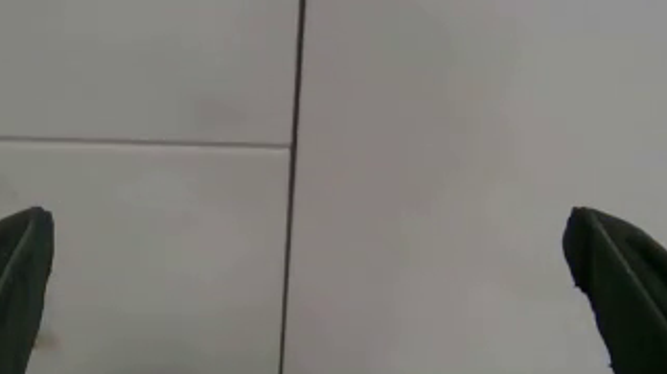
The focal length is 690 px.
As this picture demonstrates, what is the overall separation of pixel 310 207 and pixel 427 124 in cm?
7.5

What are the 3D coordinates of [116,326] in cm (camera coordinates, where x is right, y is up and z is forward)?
(-14.0, -9.0, 42.3)

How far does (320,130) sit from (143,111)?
0.263 feet

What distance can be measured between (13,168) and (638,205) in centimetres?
31.6

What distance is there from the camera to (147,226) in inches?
13.91

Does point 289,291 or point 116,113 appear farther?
point 289,291

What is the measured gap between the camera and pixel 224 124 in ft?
1.01

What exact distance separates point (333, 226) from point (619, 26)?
0.528 ft

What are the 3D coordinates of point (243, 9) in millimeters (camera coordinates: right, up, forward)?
(-35, 68, 268)

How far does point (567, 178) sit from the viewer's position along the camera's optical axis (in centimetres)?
35.3

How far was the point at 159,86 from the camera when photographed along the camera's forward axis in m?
0.29

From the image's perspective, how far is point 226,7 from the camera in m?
0.27

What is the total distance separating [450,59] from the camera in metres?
0.29

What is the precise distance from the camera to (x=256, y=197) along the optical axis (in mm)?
344

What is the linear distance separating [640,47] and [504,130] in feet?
0.21

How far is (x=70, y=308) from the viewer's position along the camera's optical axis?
0.40 meters

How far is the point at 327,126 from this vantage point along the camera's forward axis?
0.31 metres

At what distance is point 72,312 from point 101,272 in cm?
5.0

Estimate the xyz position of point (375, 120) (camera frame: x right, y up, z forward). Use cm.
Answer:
(1.8, 3.0, 31.4)
